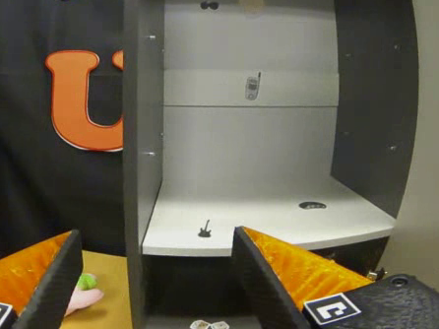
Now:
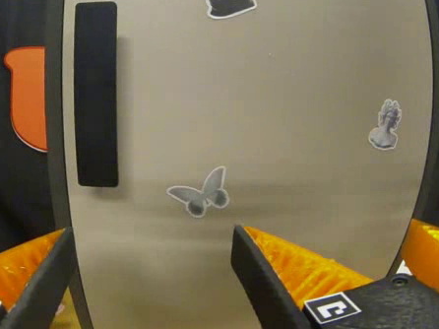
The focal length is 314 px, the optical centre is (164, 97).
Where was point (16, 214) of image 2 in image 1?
[55, 209]
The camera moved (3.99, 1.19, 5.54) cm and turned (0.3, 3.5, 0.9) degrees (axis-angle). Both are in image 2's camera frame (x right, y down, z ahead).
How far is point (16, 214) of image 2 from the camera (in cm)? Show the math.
In image 1: (55, 209)
Lens distortion: too large to triangulate
Depth by eye ≈ 70.2 cm
